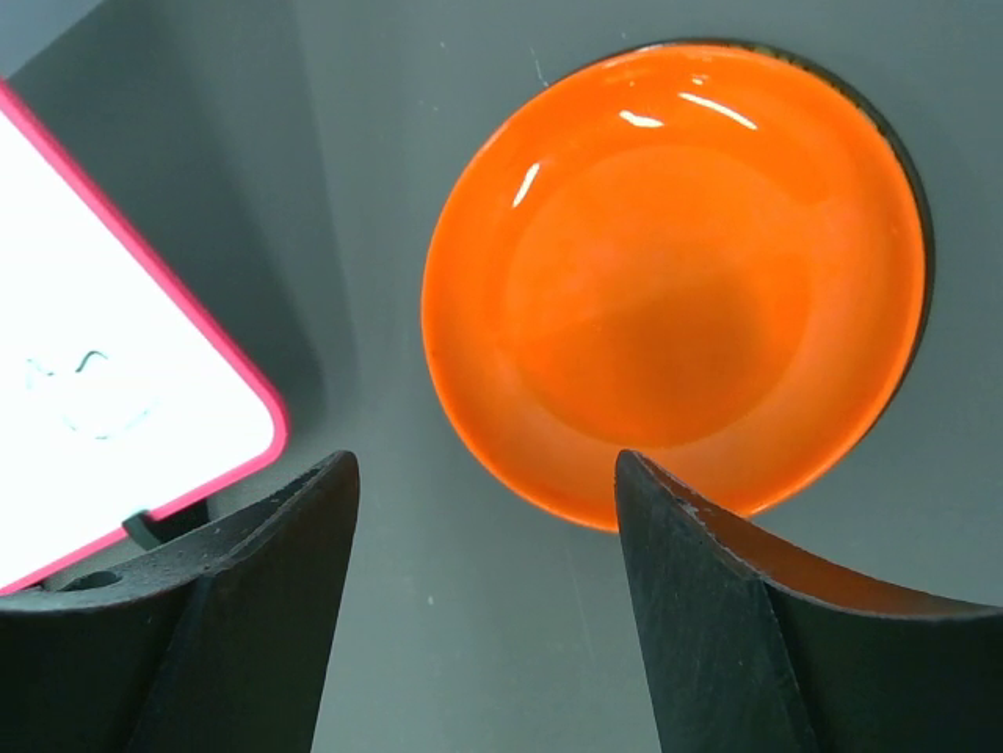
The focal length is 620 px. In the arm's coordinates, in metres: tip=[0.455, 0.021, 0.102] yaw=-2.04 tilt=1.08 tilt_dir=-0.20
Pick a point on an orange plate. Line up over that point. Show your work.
Orange plate: pixel (673, 281)
Going straight down, the gripper lands at: (568, 466)
Gap right in the image ~ 0.034 m
Gap up in the image ~ 0.061 m
Image right, in the arm's axes = (cos(yaw), sin(yaw)) = (cos(-2.04), sin(-2.04)) = (-0.452, -0.892)
Image up, in the arm's axes = (-sin(yaw), cos(yaw)) = (0.892, -0.452)
Move = gap right * image right + gap up * image up = 0.034 * (-0.452, -0.892) + 0.061 * (0.892, -0.452) = (0.039, -0.058) m
Target = tip + move = (0.455, 0.021) + (0.039, -0.058) = (0.494, -0.037) m
Length of the move = sqrt(0.039**2 + (-0.058)**2) = 0.070 m
Lined up before the move (within 0.02 m)? 0.070 >= 0.02, so no
